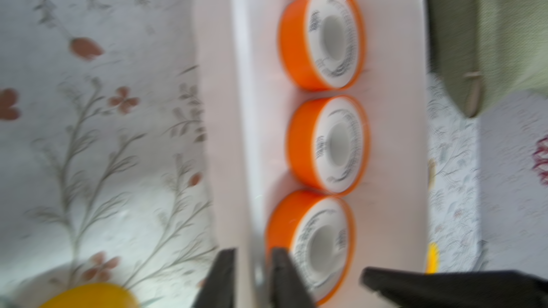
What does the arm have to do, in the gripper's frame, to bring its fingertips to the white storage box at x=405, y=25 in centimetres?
You'd move 10.4 cm to the right, 7.1 cm up and 12.0 cm forward.
